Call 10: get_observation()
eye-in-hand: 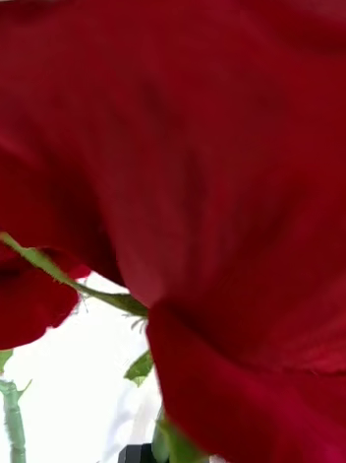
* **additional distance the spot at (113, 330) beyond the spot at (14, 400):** 30mm.
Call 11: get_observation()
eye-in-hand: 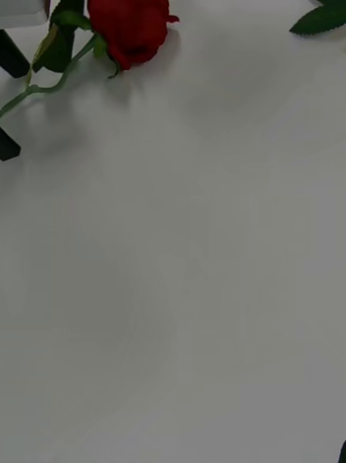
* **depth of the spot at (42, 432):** 275mm.
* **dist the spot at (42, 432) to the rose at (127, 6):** 328mm.
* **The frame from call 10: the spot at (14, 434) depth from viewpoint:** 180mm.
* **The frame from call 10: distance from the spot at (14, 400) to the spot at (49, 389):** 18mm.
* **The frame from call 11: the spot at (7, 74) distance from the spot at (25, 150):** 98mm.
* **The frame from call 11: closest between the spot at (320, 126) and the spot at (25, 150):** The spot at (320, 126).
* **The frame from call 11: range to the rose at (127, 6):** 303mm.
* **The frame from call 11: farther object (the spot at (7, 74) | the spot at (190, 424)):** The spot at (7, 74).
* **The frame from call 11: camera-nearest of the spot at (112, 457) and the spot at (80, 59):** The spot at (112, 457).
